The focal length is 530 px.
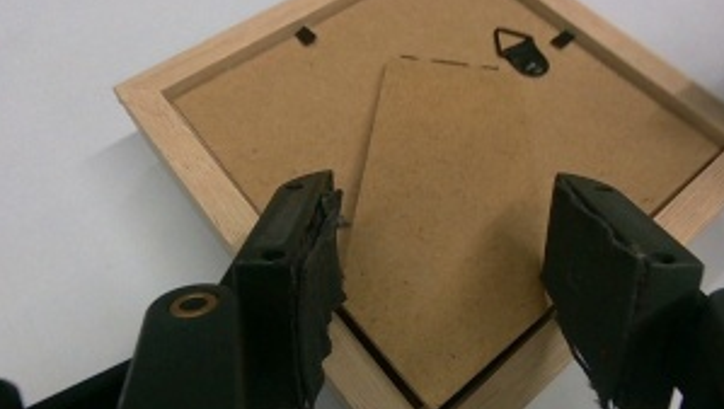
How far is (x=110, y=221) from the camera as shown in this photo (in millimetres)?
154

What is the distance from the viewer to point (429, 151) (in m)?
0.124

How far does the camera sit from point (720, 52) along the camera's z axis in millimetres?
179

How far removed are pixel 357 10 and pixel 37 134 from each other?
0.108 m

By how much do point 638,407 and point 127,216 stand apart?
137 mm

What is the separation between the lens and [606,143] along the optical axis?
129 millimetres

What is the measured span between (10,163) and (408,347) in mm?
138

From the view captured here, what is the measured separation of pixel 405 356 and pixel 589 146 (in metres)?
0.071

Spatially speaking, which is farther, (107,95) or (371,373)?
(107,95)

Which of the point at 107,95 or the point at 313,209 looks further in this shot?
the point at 107,95

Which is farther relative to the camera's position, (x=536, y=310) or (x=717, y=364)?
(x=536, y=310)

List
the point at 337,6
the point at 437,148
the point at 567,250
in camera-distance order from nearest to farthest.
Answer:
1. the point at 567,250
2. the point at 437,148
3. the point at 337,6

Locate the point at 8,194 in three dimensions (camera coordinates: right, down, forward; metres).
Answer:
(-0.103, -0.003, 0.160)

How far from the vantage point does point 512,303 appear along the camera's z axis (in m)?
0.099

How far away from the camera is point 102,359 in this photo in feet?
0.443

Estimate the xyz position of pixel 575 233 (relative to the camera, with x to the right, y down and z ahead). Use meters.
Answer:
(0.035, 0.005, 0.083)

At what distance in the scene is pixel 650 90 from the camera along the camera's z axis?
13.5cm

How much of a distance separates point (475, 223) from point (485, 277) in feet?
0.038

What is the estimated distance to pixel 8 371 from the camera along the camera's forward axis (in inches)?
5.29

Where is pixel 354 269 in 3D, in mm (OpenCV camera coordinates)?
(-1, 12, 101)

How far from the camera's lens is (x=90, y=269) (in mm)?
147

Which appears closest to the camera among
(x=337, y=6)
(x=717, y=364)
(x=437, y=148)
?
(x=717, y=364)

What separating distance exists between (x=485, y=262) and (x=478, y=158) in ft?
0.092
